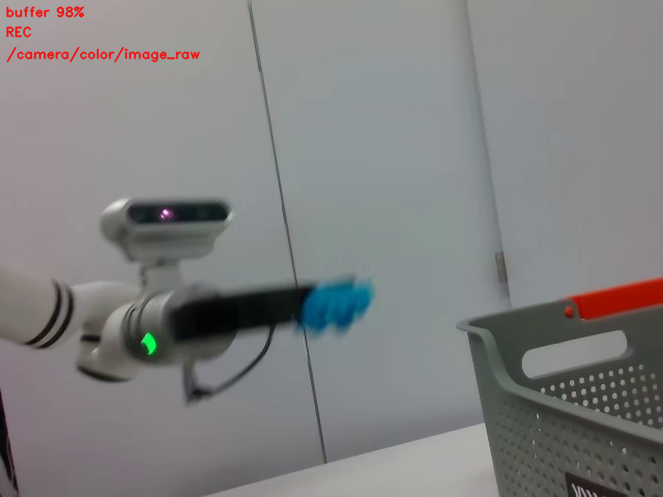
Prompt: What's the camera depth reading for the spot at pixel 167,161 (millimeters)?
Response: 860mm

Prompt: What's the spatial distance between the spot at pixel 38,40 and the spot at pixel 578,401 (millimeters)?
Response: 784mm

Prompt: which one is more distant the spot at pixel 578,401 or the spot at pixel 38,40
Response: the spot at pixel 38,40

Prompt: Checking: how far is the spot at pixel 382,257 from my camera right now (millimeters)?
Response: 897mm

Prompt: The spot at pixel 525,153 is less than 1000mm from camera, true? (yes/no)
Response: yes

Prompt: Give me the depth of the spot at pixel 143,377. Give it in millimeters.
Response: 864mm

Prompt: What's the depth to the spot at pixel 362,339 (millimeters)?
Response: 898mm

